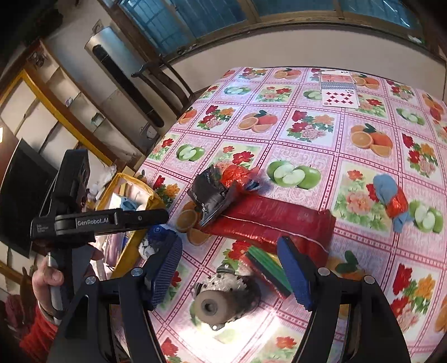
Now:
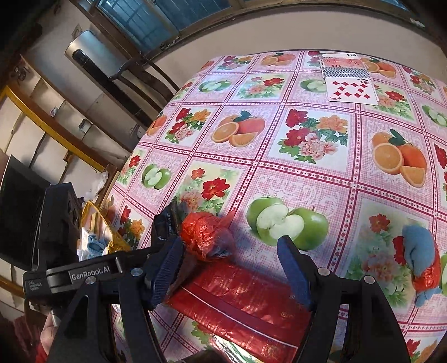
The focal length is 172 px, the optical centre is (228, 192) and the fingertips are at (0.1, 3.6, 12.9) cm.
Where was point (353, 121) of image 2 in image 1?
[338, 118]
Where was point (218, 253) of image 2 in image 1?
[251, 186]
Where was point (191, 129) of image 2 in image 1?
[220, 120]
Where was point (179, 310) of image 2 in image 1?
[218, 233]
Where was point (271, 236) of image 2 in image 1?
[284, 182]
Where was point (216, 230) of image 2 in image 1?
[249, 174]
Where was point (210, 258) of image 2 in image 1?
[246, 190]
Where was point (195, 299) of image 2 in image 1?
[234, 220]
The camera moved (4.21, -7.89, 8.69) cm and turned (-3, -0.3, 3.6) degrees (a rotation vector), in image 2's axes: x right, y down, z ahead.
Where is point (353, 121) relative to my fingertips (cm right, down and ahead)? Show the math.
Same point in image 1: (338, 118)
Lens distortion: too large to triangulate
Depth ≈ 17.3 cm
Right of the camera ≈ 17.1 cm
Down from the camera ≈ -9.7 cm
Offset = (right, down, depth) - fingertips = (17.1, -9.7, 17.3) - (0.1, 3.6, 12.9) = (17.0, -13.3, 4.4) cm
If I closed now, would that point be between the fingertips? no
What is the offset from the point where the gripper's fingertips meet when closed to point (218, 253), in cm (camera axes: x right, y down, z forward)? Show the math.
Same point in image 1: (251, 186)
Lens distortion: small
Corrected for the turn = (251, 186) rotated by (3, 0.3, -3.6) degrees = (251, 175)
Parallax in y = 175 - 253 = -78 px
Pixels from centre = 175 - 192 = -17 px
Depth = (focal length * move down - pixels from centre * move ahead) / parallax = (172 * (-7.89) - (-17) * 8.69) / (-78) = (-1357.08 - (-147.73)) / (-78) = -1209.35 / (-78) = 15.5 cm
Right of the camera ≈ -0.9 cm
Down from the camera ≈ 5.8 cm
Offset = (right, down, depth) - fingertips = (-0.9, 5.8, 15.5) - (0.1, 3.6, 12.9) = (-1.0, 2.2, 2.6) cm
If I closed now, would that point be between the fingertips? no
